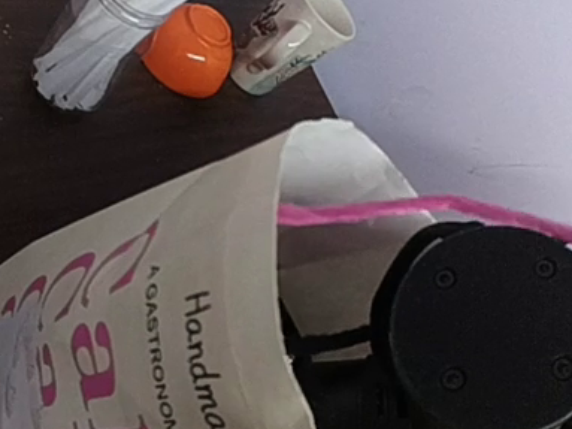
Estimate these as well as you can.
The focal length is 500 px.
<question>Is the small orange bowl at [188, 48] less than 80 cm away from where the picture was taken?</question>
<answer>yes</answer>
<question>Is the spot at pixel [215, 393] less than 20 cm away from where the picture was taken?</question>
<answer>yes</answer>
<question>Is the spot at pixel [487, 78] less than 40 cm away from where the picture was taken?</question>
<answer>no</answer>
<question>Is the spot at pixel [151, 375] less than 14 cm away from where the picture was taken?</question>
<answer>yes</answer>
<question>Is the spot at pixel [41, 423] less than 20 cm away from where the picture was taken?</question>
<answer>yes</answer>
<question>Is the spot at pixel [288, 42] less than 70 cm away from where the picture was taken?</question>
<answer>yes</answer>
